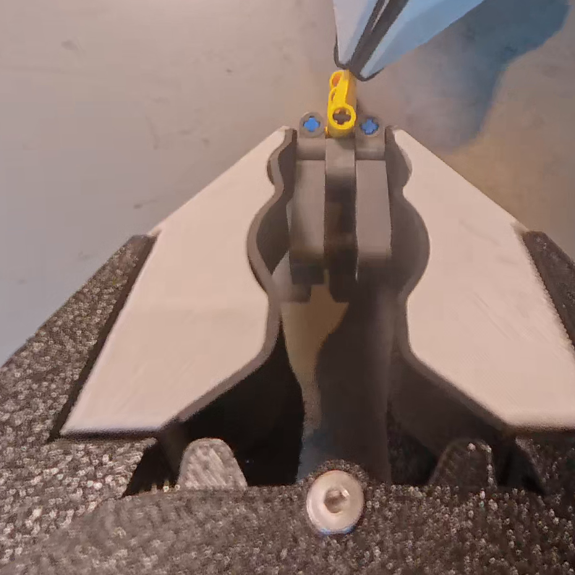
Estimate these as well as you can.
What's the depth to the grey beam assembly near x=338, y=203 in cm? ~13.3 centimetres.
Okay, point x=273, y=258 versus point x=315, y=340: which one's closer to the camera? Point x=273, y=258.
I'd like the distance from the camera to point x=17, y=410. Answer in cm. ~7.4 centimetres.
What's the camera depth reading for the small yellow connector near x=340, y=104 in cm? ~12.5 centimetres.
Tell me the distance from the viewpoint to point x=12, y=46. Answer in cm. ~16.4 centimetres.
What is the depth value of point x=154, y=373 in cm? ~7.6 centimetres.
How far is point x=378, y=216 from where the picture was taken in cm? ~12.0 centimetres.
